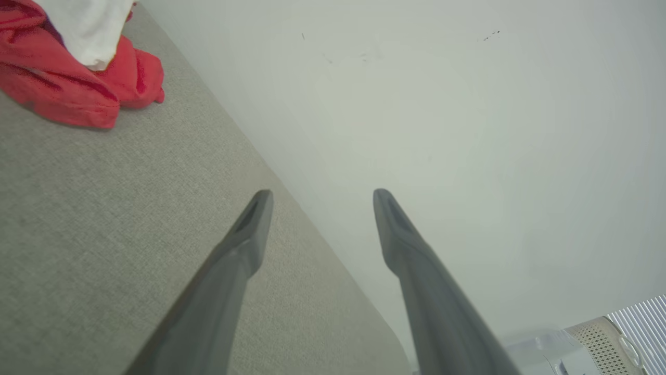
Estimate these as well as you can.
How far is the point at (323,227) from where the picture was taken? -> 76.0 cm
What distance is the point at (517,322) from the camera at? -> 95.1 cm
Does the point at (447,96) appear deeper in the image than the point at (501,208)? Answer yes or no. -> no
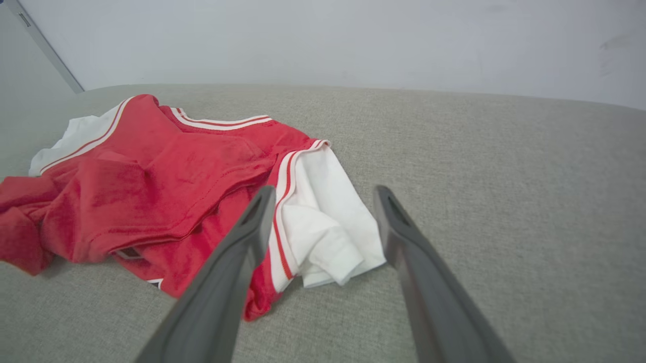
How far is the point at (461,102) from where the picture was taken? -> 31.3 cm
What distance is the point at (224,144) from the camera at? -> 21.9 cm
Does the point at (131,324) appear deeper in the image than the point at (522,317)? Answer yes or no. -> yes
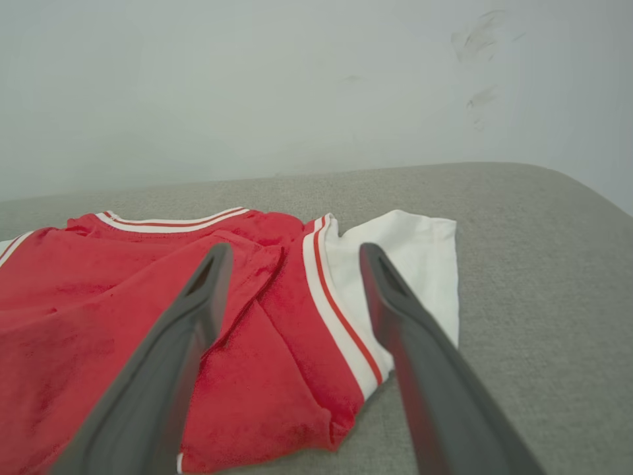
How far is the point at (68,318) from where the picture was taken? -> 17.4 cm
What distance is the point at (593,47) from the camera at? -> 48.7 cm
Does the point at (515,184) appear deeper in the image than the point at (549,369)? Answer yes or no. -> yes
